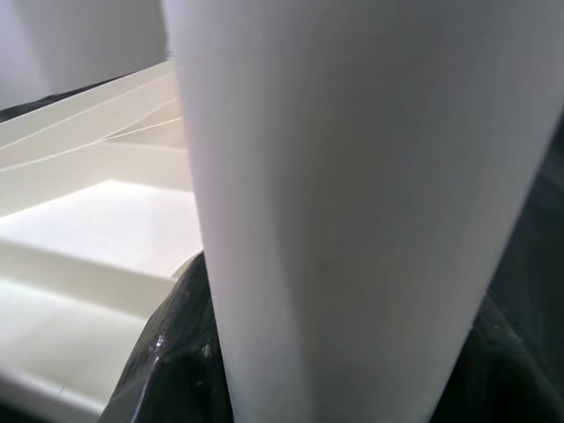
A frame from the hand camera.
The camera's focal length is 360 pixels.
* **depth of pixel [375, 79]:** 4.1 cm
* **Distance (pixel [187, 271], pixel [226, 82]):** 3.8 cm
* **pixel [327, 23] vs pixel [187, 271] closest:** pixel [327, 23]
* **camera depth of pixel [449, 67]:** 4.1 cm
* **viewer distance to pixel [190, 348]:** 5.6 cm
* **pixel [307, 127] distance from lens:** 4.4 cm
